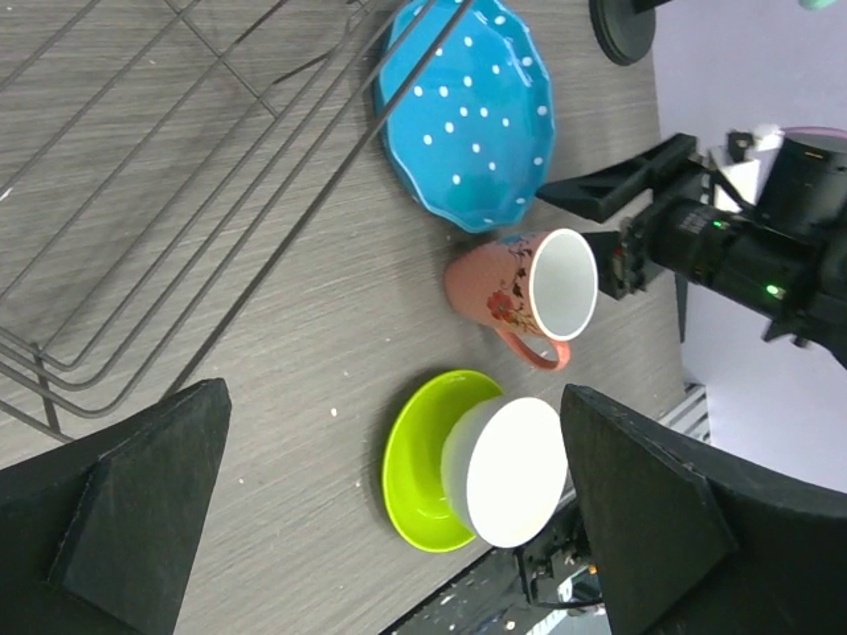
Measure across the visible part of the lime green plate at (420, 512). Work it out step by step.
Actual size ~ 14.5 cm
Edge pixels: (419, 548), (454, 370)
Size in the image = sqrt((454 - 419)**2 + (548 - 370)**2) = 181 px
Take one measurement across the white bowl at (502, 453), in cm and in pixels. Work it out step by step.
Actual size ~ 11.7 cm
Edge pixels: (504, 397), (504, 547)
Size in the image = 547 - 397 = 150 px
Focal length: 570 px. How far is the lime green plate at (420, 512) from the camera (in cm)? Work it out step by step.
Distance from the camera = focal length * actual size / size in the image = 570 * 14.5 / 181 = 45.7 cm
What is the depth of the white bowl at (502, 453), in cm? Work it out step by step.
Distance from the camera = focal length * actual size / size in the image = 570 * 11.7 / 150 = 44.5 cm
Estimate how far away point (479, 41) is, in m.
0.48
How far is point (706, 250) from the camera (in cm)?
40.9
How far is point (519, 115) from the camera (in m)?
0.51
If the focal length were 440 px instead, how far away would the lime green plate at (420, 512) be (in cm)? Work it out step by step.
Distance from the camera = focal length * actual size / size in the image = 440 * 14.5 / 181 = 35.2 cm
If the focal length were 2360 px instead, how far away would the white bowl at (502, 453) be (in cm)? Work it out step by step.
Distance from the camera = focal length * actual size / size in the image = 2360 * 11.7 / 150 = 184.1 cm
